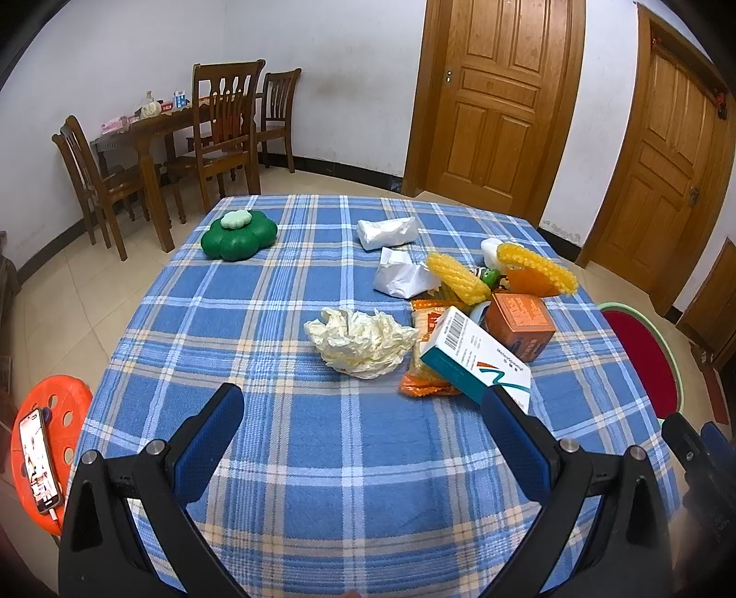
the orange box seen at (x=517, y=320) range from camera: 20.0cm
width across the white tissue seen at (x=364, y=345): 4.6cm
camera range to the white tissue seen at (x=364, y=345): 18.8cm
